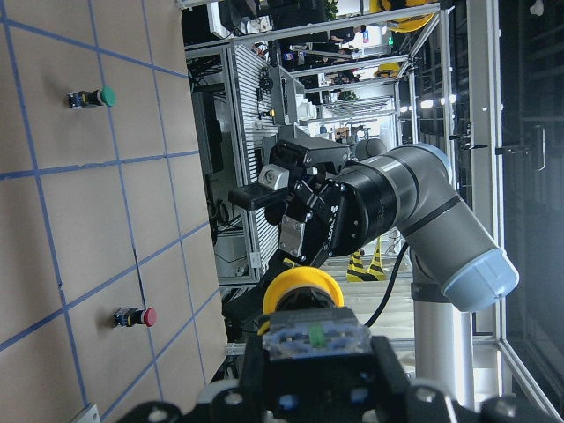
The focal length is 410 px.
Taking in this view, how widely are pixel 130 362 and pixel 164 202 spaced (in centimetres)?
41.6

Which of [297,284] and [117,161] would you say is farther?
[117,161]

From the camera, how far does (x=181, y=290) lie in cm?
118.5

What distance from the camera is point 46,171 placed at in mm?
708

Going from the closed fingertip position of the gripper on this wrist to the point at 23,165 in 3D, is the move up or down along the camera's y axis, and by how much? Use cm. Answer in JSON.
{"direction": "up", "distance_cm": 13.3}

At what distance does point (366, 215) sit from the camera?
1.141ft

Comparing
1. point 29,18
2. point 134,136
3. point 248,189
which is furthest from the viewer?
point 134,136

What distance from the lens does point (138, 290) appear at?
964mm

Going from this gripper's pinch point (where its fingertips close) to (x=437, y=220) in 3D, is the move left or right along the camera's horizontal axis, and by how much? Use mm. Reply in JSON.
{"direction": "right", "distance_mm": 147}

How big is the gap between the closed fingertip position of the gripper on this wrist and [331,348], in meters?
0.020

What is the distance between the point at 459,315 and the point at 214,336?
3.516ft

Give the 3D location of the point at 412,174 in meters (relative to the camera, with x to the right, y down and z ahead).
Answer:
(0.128, -0.036, 0.412)

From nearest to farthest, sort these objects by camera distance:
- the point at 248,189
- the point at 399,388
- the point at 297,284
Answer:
1. the point at 399,388
2. the point at 297,284
3. the point at 248,189

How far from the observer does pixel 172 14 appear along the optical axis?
1.229 metres

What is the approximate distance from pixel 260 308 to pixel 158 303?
82.4 centimetres

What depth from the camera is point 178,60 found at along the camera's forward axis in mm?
1252

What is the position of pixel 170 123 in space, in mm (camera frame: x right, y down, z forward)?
(-331, -250, 1171)

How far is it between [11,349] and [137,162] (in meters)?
0.498

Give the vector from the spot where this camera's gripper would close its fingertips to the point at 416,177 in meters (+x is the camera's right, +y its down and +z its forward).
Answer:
(0.121, -0.092, 0.256)

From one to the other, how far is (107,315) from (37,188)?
304mm

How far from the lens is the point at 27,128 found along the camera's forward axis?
0.671m

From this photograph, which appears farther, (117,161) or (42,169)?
(117,161)

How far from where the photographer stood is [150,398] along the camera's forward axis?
972mm

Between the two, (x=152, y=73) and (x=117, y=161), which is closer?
(x=117, y=161)

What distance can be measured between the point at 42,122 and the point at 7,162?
0.105 m

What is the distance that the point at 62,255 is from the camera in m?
0.729

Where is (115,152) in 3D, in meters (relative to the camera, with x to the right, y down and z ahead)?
(-0.379, -0.131, 0.905)
